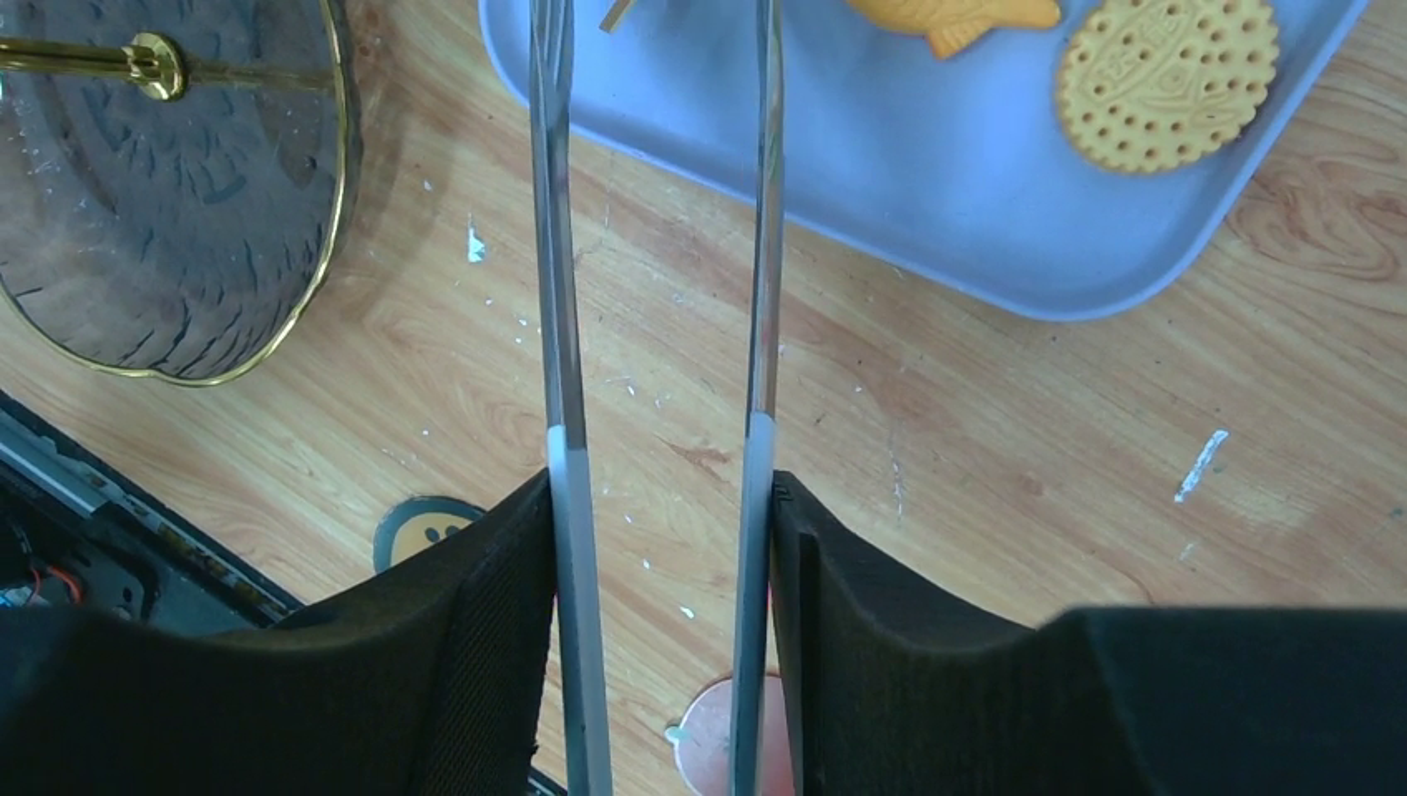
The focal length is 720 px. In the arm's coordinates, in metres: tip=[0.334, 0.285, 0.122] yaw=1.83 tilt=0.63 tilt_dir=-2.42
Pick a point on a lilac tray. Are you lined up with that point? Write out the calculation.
Lilac tray: pixel (939, 178)
Spot straight below the gripper: (774, 360)
Offset right in the image ≈ 0.048 m
Offset up in the image ≈ 0.061 m
Image right, in the arm's axes = (cos(yaw), sin(yaw)) = (cos(1.83), sin(1.83)) = (-0.256, 0.967)
Image up, in the arm's axes = (-sin(yaw), cos(yaw)) = (-0.967, -0.256)
Move = offset right · image right + offset up · image up = 0.048 · (-0.256, 0.967) + 0.061 · (-0.967, -0.256) = (-0.071, 0.031) m
Goal = tip + move = (0.334, 0.285) + (-0.071, 0.031) = (0.263, 0.316) m
Distance to move = √((-0.071)² + 0.031²) = 0.077 m
Lined up (within 0.02 m)? 0.077 ≥ 0.02, so no
